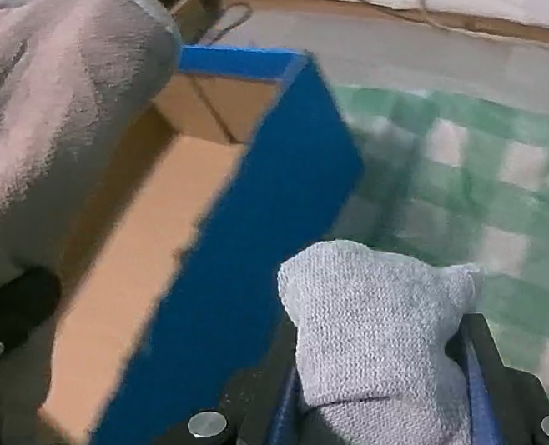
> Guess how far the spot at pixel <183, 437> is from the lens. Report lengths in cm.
Approx. 7.9cm.
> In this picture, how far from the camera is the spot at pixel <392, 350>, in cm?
Approx. 9.5cm.
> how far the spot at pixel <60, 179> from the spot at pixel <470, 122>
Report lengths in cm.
Approx. 28.5cm.
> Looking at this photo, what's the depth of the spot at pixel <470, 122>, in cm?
Approx. 34.3cm.
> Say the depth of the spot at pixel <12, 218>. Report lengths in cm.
Approx. 15.3cm.
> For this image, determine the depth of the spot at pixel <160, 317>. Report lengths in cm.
Approx. 22.4cm.
